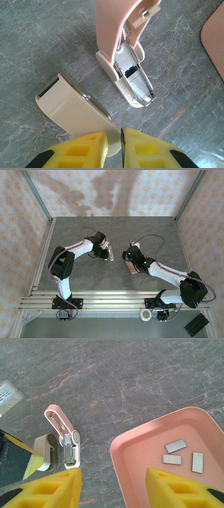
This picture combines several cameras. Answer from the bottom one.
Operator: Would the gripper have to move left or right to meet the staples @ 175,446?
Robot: right
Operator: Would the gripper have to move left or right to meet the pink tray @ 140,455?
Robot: right
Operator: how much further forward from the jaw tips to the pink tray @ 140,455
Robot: ~3.8 inches
